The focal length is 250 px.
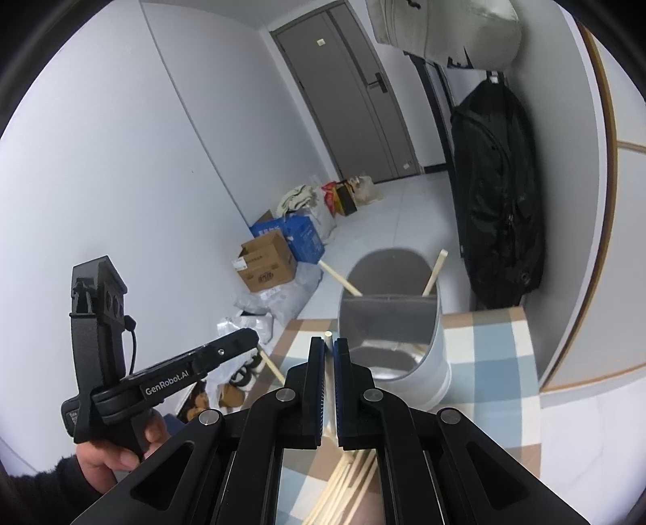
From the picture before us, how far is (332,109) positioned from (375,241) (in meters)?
1.57

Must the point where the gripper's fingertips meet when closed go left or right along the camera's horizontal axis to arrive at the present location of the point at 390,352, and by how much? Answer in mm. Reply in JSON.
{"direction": "right", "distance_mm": 59}

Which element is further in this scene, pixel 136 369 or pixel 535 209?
pixel 136 369

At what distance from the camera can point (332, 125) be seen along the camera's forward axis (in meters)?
2.17

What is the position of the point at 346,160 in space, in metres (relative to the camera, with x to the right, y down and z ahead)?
(0.169, -1.250, 2.403)

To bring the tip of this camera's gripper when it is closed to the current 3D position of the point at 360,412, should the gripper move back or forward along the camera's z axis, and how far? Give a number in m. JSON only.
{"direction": "back", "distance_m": 0.054}

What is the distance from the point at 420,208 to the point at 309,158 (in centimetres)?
118.5

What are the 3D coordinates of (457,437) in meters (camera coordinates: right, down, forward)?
(0.038, 0.047, 0.056)

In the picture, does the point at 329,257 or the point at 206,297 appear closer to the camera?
the point at 206,297

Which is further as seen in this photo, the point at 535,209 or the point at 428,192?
the point at 428,192

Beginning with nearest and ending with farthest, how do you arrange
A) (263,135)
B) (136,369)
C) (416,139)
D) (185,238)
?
(136,369) → (185,238) → (263,135) → (416,139)

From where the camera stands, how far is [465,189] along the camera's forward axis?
439 mm

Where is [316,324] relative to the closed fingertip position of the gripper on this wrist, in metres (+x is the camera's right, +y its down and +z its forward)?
(-0.027, 0.051, 0.350)

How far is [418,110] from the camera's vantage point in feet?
5.89

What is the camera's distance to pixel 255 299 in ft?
4.05

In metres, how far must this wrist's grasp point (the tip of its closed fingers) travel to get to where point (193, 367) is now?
0.09

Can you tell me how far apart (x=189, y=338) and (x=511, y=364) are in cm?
117.4

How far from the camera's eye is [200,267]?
43.29 inches

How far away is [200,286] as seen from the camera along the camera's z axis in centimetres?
108.9

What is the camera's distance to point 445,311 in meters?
0.89

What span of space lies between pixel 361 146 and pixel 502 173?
2283 mm

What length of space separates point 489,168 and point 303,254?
120.7 centimetres

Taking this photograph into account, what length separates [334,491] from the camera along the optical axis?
217mm

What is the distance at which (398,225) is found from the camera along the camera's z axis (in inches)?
61.17

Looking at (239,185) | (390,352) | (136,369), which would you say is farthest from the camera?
(239,185)

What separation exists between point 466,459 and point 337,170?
2722mm

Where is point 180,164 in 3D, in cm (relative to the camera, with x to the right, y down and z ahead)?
(-75.7, -58.6, 99.2)
